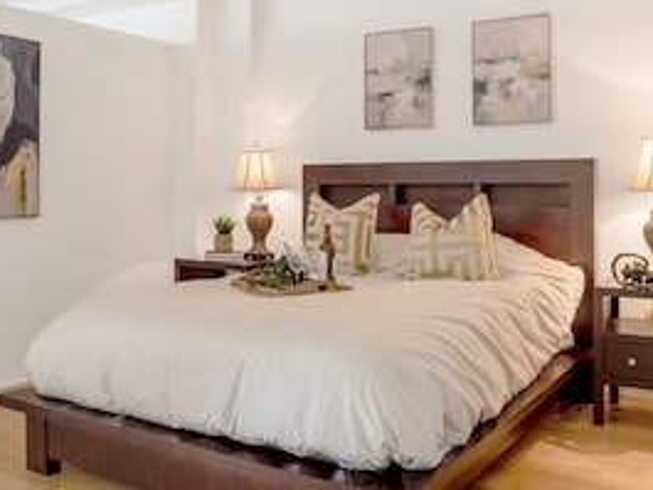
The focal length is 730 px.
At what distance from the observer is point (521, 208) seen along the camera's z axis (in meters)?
4.22

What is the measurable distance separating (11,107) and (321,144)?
1978 millimetres

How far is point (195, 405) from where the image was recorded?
253 cm

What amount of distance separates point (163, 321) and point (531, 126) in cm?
255

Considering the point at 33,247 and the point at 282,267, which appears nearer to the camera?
the point at 282,267

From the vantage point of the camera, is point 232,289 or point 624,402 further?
point 624,402

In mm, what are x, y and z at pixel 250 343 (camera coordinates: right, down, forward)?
(-259, 326, 2496)

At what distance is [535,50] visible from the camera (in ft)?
13.7

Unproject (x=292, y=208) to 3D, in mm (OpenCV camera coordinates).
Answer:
(-243, -271, 5107)

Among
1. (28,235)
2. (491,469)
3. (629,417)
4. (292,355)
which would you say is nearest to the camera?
(292,355)

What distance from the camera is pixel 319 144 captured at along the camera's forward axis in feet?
16.4

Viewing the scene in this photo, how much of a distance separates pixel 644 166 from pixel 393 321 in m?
1.84

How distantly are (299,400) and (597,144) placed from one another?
2.57 m

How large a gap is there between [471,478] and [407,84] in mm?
2702

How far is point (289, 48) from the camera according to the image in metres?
5.07

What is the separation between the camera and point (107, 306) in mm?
2954

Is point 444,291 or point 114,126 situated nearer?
point 444,291

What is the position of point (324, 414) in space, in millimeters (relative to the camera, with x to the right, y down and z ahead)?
(-8, 512, 2271)

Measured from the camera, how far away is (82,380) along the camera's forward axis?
2822 millimetres

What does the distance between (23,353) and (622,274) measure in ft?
11.4

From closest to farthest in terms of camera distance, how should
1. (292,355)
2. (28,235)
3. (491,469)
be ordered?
1. (292,355)
2. (491,469)
3. (28,235)

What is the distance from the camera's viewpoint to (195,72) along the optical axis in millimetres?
5288

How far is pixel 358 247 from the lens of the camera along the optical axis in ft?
13.7
